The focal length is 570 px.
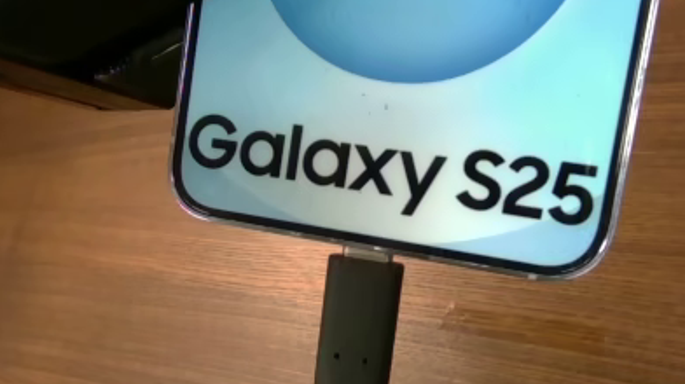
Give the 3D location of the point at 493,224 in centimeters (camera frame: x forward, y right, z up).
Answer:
(8.3, 2.2, -0.5)

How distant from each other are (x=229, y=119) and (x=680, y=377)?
0.275m

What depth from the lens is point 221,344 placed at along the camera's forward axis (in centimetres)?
41.2

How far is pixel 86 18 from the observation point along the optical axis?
92mm

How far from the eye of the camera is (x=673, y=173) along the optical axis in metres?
0.306

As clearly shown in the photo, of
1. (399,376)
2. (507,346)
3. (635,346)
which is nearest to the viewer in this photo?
(635,346)

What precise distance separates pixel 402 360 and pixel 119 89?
0.266 m

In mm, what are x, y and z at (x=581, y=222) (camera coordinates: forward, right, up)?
(80, 34, -4)

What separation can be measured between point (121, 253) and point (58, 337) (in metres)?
0.097

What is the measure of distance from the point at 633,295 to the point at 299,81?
0.878ft

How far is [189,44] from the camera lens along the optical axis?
9.7 centimetres

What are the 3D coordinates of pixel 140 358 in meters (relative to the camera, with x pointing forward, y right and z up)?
(0.446, -0.161, -0.133)

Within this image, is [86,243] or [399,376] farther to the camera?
[86,243]

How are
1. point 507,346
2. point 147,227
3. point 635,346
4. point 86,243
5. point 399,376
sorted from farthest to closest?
point 86,243 > point 147,227 > point 399,376 > point 507,346 > point 635,346

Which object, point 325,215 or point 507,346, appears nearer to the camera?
point 325,215

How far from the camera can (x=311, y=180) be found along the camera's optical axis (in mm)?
90

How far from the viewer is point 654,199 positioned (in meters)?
0.306

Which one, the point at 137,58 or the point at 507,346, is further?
the point at 507,346

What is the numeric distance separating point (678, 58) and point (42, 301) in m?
0.549

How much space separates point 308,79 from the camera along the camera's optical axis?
9.2cm

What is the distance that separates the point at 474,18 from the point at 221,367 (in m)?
0.369

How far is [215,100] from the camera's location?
0.311ft

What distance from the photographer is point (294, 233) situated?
0.091 meters
